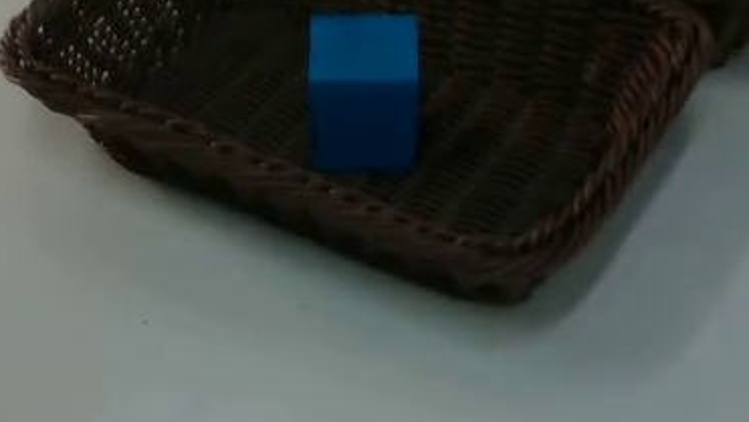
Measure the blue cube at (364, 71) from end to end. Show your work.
Real span: about 6.9 cm
Edges: (364, 15), (364, 170)
Apparent span = 170 - 15 = 155 px
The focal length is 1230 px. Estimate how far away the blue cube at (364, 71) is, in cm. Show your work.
Distance from the camera = focal length * real span / apparent span = 1230 * 6.9 / 155 = 54.8 cm
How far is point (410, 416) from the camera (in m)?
0.495
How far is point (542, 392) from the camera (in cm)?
49.8
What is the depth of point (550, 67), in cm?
59.3
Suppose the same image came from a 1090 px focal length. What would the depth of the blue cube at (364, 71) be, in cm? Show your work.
Distance from the camera = focal length * real span / apparent span = 1090 * 6.9 / 155 = 48.5 cm
